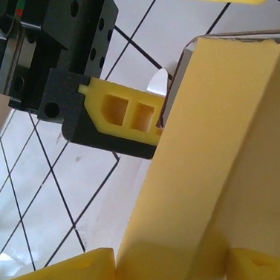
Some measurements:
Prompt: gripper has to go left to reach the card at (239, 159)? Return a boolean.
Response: false

